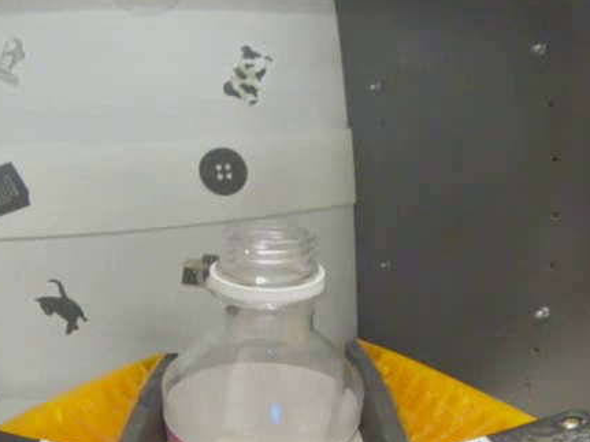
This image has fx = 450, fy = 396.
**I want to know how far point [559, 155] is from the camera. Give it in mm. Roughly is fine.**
205 mm.

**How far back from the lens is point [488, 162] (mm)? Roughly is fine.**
Point [488, 162] sits about 257 mm away.

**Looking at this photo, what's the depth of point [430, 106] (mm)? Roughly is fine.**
I'd estimate 294 mm.

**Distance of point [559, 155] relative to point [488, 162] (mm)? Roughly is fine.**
Just about 57 mm.

